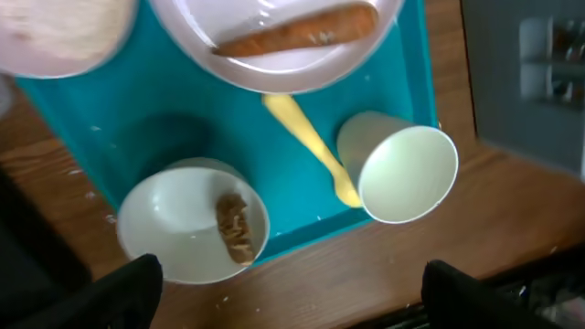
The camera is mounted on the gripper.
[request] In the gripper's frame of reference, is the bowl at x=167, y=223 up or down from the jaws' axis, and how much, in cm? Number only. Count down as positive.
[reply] 9.8
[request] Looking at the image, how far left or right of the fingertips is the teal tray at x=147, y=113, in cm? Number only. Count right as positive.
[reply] -12.2
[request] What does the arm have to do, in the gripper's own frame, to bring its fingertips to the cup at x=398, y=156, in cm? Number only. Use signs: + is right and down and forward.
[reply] [8.1, 2.2, 13.6]
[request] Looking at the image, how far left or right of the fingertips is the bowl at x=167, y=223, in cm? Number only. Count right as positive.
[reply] -11.7
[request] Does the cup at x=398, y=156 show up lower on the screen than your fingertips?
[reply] no
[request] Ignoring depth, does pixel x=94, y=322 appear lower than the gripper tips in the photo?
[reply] yes
